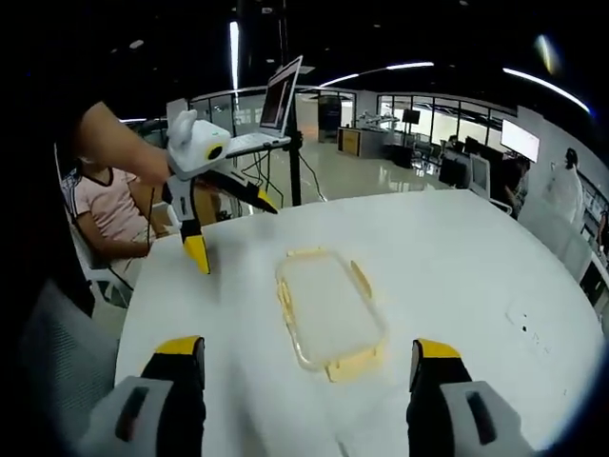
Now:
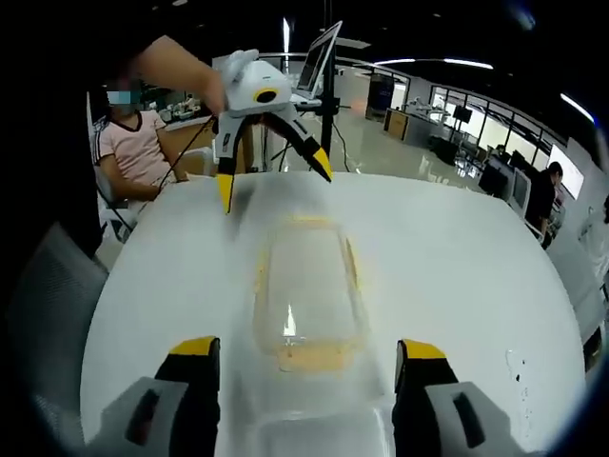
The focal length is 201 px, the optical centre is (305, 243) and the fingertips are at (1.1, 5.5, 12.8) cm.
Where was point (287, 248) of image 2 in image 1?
[300, 279]
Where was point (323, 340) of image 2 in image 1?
[358, 347]
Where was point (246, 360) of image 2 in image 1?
[299, 381]
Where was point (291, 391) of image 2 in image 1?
[343, 397]
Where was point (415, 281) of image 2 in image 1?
[415, 281]
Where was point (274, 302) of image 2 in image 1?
[306, 327]
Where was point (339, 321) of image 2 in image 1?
[364, 329]
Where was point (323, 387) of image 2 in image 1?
[371, 385]
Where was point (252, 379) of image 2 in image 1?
[309, 397]
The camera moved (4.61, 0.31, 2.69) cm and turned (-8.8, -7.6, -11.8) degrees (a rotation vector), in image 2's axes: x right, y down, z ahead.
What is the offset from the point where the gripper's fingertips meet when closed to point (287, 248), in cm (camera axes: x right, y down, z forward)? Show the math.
Same point in image 1: (300, 279)
Lens distortion: small
Corrected for the turn = (300, 279) rotated by (8.8, 7.6, 11.8) degrees = (322, 249)
Shift in x = 322 - 287 = 35 px
Pixels from centre = 322 - 305 = 17 px
Depth = (focal length * move right - pixels from centre * move ahead) / shift = (201 * 4.61 - 17 * 2.69) / 35 = (926.61 - 45.73) / 35 = 880.88 / 35 = 25.2 cm
Right of the camera = (x - centre x) * depth / focal length = (287 - 305) * 25.2 / 201 = -2.3 cm
Down from the camera = (y - centre y) * depth / focal length = (248 - 243) * 25.2 / 201 = 0.6 cm
Offset = (right, down, depth) - fingertips = (-2.3, 0.6, 25.2) - (1.1, 5.5, 12.8) = (-3.4, -4.9, 12.4) cm
Between the fingers? no
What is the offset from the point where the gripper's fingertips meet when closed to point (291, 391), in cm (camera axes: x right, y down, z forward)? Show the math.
Same point in image 1: (343, 397)
Lens distortion: too large to triangulate
Depth: about 13.8 cm
Right of the camera: about -1.2 cm
Down from the camera: about 12.8 cm
Offset = (right, down, depth) - fingertips = (-1.2, 12.8, 13.8) - (1.1, 5.5, 12.8) = (-2.3, 7.3, 1.0) cm
Between the fingers? no
